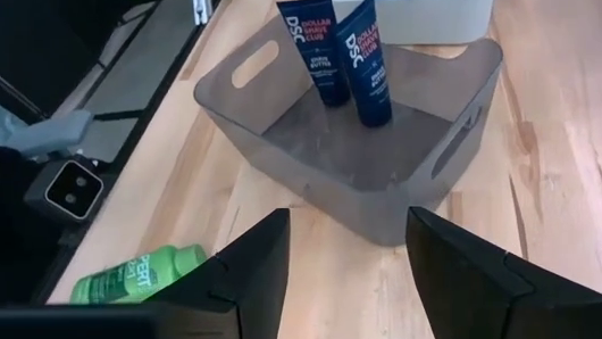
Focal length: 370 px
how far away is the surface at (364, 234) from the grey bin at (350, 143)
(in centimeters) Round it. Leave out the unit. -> 9
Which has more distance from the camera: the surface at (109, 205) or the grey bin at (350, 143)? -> surface at (109, 205)
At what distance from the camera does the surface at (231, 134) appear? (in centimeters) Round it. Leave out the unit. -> 29
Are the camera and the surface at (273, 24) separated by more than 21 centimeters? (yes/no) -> Yes
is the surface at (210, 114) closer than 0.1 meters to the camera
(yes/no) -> No
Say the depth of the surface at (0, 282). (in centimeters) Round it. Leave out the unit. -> 57
